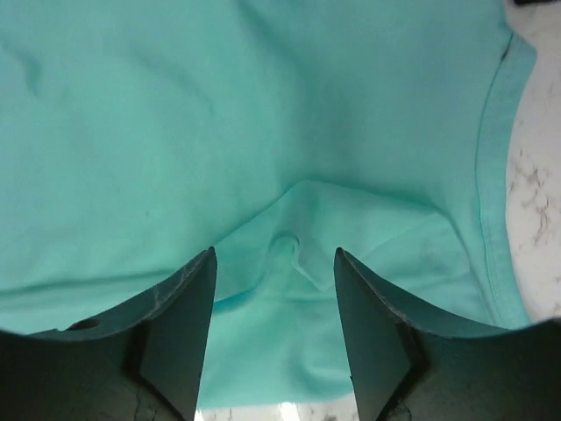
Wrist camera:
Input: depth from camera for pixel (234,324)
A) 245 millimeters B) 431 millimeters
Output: A) 245 millimeters
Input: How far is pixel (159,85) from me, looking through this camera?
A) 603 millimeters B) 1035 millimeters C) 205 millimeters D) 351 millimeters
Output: C) 205 millimeters
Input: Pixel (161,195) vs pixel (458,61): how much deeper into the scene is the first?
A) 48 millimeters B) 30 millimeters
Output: A) 48 millimeters
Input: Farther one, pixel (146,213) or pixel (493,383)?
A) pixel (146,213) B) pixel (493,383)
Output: A) pixel (146,213)
